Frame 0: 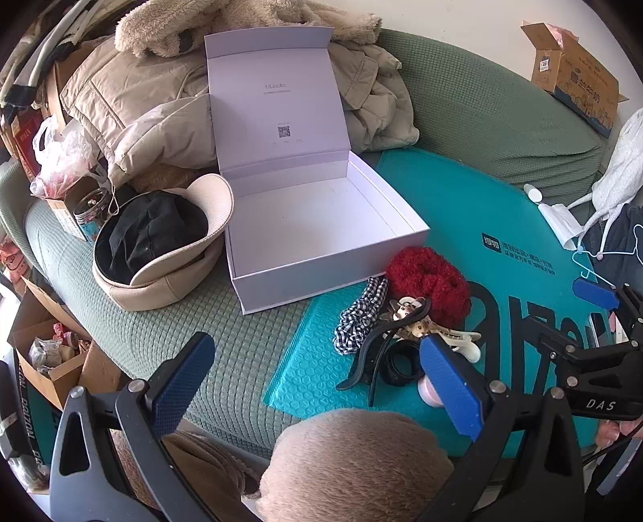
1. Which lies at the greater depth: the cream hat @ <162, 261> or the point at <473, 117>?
The point at <473, 117>.
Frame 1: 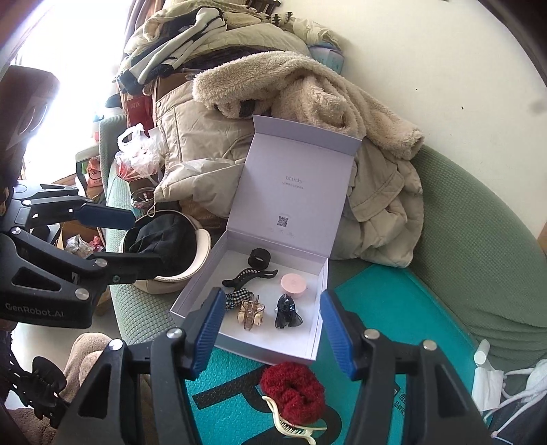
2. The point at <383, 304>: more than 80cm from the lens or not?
Nope.
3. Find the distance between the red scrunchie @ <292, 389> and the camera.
22.5cm.
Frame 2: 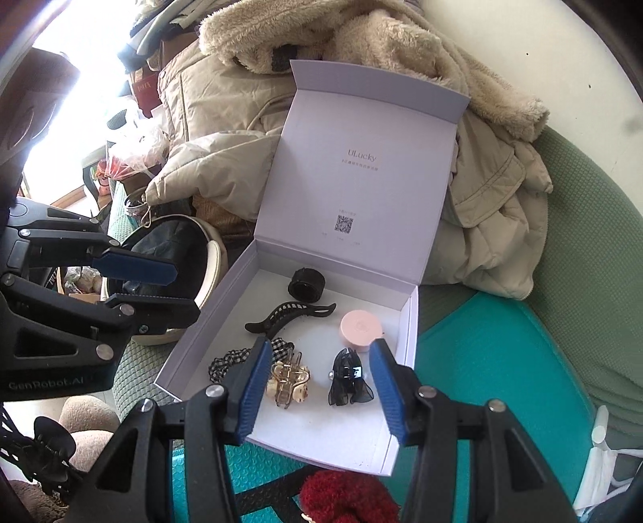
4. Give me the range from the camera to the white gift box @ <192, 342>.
22.9cm.
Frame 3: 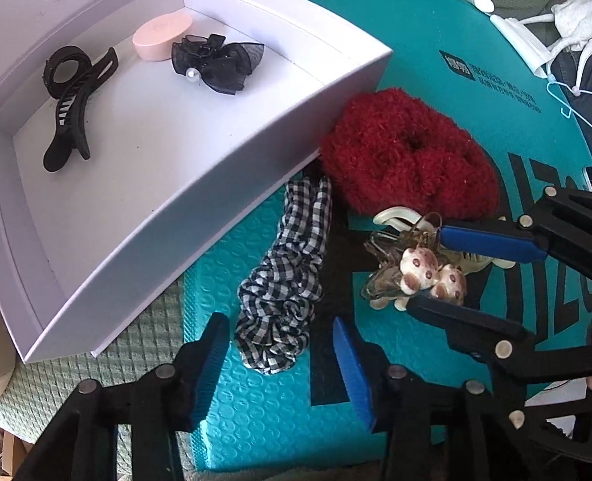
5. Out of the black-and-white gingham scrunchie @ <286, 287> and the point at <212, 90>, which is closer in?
The black-and-white gingham scrunchie @ <286, 287>.
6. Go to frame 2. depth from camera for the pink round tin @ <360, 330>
28.0cm.
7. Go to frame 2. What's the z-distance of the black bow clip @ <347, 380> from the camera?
23.5cm.
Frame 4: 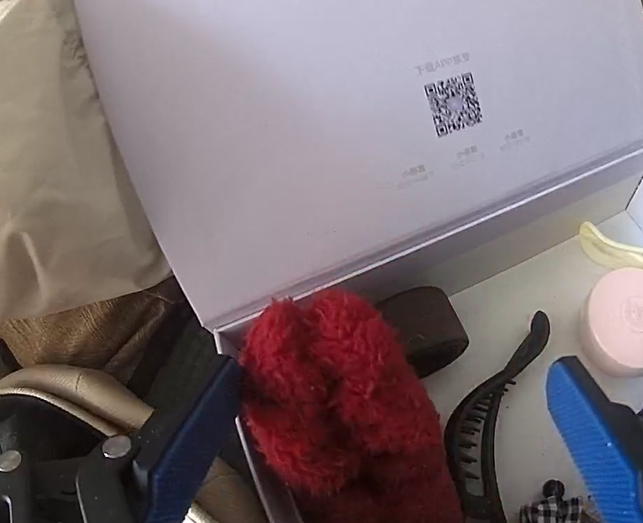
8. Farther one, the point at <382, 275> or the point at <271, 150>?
The point at <382, 275>.
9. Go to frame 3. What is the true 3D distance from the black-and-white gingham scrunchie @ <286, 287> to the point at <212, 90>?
15.9cm.
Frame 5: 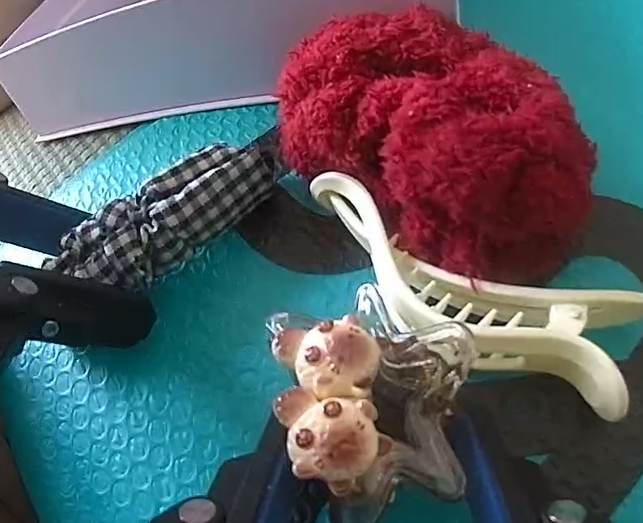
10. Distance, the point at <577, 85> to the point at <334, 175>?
12.0cm.
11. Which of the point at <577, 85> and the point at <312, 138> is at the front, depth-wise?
The point at <312, 138>.
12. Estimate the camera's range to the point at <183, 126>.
21.2cm.
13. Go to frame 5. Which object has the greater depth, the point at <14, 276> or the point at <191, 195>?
The point at <191, 195>.
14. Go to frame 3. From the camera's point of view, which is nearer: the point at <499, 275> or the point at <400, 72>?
The point at <499, 275>.
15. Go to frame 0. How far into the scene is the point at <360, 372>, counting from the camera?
21.6cm.
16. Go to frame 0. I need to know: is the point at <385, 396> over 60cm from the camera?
Nope.
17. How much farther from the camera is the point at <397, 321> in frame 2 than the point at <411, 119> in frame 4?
15.8cm.
